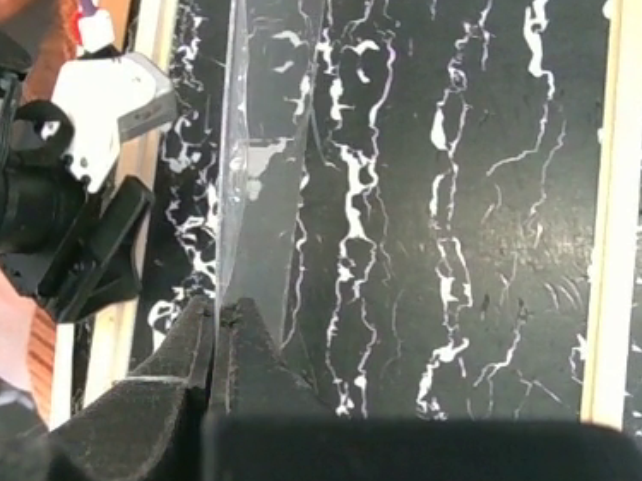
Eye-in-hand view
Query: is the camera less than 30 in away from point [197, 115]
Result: yes
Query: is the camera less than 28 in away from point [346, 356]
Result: yes
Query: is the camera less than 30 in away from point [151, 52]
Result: yes
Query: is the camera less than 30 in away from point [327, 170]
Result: yes
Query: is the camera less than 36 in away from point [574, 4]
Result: yes
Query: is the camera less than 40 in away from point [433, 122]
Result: yes
